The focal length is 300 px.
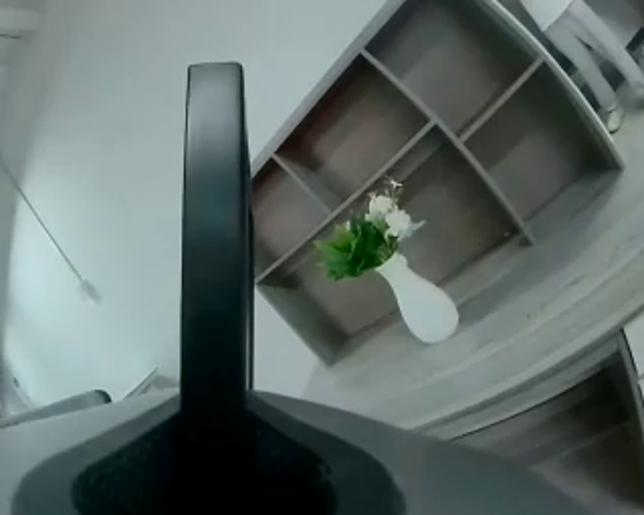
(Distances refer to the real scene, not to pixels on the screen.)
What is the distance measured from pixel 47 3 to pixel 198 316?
1.882m

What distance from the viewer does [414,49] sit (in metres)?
0.662

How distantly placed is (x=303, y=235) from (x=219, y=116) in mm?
829

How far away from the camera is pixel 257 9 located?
706 millimetres

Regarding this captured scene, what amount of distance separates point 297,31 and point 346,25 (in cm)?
13.1

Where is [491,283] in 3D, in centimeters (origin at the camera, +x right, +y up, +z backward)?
(37.5, -5.8, -67.6)

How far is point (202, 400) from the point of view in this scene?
82mm

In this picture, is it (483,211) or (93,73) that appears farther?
(93,73)

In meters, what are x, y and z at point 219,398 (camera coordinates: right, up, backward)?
(-0.029, -0.043, -0.084)

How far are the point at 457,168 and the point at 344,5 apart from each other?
1.629ft

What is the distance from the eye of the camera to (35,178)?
3.920ft

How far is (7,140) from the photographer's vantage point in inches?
45.88

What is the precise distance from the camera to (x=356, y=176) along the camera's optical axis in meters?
0.820

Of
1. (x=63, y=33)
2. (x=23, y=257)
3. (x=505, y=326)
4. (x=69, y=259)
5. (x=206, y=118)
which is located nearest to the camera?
(x=206, y=118)

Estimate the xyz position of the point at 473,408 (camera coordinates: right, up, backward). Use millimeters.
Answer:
(246, -232, -462)

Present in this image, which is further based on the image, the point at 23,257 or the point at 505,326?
the point at 23,257

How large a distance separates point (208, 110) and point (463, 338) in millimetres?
636

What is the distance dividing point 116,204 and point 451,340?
1.287 m

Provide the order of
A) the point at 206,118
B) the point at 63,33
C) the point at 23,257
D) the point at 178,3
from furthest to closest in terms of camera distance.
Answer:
the point at 23,257 > the point at 63,33 > the point at 178,3 > the point at 206,118

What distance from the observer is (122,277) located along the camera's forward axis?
1237 millimetres

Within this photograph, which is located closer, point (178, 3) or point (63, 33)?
point (178, 3)

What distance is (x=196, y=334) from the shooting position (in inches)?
3.17

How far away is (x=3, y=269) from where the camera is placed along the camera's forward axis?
5.589 feet
